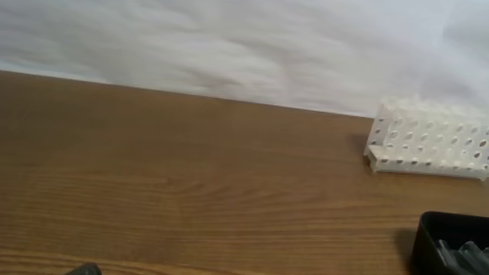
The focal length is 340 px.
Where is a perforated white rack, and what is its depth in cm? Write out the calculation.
Location: (429, 138)
Edges: (435, 173), (441, 106)
Apparent span = √((441 - 435)² + (173 - 106)²) = 67 px
True span ≈ 9.5 cm
Distance = focal length · true span / apparent span = 340 · 9.5 / 67 = 48.2 cm
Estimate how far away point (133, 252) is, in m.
0.311
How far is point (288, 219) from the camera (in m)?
0.376
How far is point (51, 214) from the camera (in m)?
0.336
